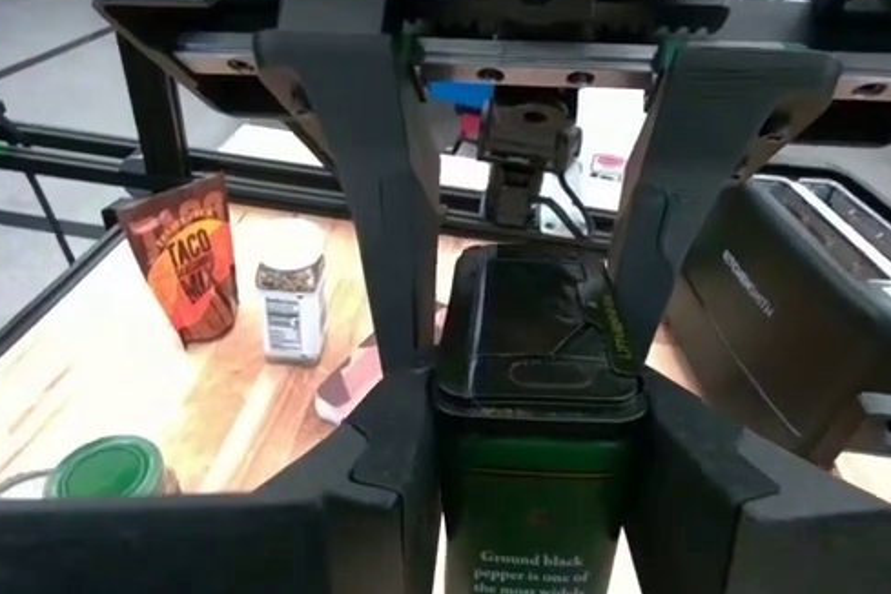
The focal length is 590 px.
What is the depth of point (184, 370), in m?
0.44
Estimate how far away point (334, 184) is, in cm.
64.1
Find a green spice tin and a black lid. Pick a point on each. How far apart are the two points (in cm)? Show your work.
Green spice tin: pixel (538, 399), depth ≈ 8.0 cm
Black lid: pixel (534, 363), depth ≈ 8.6 cm
Offset across the image ≈ 0.4 cm
Depth offset = 8.6 - 8.0 = 0.6 cm
Distance = sqrt(offset across the image^2 + depth offset^2) = sqrt(0.4^2 + 0.6^2) = 0.7 cm
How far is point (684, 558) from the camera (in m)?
0.07
